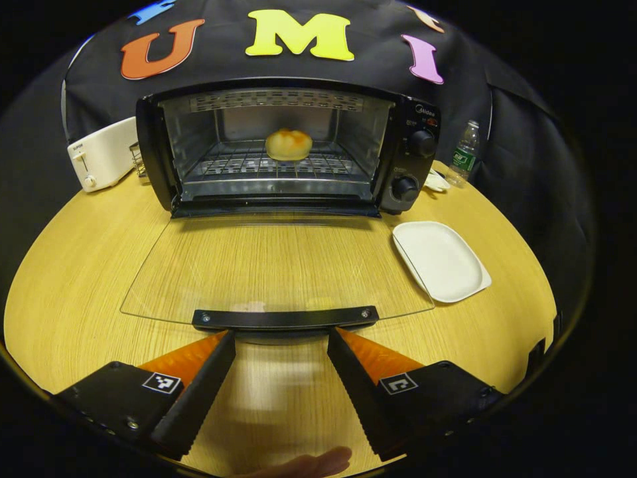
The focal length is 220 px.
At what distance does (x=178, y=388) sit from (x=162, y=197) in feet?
0.790

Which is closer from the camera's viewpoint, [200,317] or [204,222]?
[200,317]

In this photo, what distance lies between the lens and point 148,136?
14.1 centimetres

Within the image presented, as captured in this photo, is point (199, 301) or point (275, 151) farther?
point (275, 151)

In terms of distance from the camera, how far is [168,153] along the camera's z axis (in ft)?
0.572

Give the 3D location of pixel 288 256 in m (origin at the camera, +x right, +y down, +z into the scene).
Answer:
(-0.031, 0.020, 0.215)

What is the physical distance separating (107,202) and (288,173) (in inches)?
13.92

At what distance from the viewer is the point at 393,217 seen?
0.290 meters

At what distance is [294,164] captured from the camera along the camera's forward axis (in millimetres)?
282

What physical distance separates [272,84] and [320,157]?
0.196 metres

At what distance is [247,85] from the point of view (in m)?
0.133

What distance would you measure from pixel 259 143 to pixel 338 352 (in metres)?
0.392

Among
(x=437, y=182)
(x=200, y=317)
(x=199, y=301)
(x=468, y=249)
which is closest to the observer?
(x=200, y=317)

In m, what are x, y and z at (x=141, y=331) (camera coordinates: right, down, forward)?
(-0.155, 0.096, 0.122)

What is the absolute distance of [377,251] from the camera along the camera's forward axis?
0.236 metres

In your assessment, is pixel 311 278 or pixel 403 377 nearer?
pixel 403 377

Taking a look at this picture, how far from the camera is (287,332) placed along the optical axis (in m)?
0.147

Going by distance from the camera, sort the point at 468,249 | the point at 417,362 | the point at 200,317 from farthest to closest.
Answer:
1. the point at 468,249
2. the point at 200,317
3. the point at 417,362

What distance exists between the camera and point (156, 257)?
18.6 cm

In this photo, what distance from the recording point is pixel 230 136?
1.125ft

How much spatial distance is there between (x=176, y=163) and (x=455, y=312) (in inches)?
14.71

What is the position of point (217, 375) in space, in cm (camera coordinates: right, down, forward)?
(-5.4, 9.0, 8.8)

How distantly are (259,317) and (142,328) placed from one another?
0.385 ft
